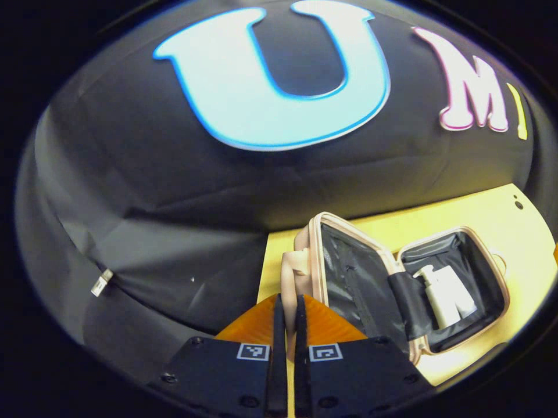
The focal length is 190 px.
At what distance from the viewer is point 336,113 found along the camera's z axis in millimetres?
229

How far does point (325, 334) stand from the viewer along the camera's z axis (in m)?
0.076

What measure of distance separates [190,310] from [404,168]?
704 millimetres

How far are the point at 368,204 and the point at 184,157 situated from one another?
42.7 cm

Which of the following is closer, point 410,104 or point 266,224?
point 410,104

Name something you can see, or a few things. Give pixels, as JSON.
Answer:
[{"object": "small pale clip", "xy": [101, 283]}, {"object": "lotion bottle", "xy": [446, 293]}]

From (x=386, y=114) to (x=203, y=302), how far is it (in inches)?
27.42

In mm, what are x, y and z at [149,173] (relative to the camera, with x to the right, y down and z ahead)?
(-248, -76, 291)

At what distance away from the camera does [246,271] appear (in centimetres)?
58.0

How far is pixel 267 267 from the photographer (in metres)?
0.496

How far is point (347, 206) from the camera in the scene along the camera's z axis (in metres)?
0.450

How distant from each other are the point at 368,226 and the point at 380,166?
260 mm

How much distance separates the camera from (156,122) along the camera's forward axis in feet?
0.698

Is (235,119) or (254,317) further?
(235,119)

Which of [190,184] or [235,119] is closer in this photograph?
[235,119]

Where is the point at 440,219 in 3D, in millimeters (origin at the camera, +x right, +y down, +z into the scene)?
(505, 36, 427)

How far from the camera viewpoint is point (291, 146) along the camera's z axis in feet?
0.889

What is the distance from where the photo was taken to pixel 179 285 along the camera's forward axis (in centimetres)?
44.8
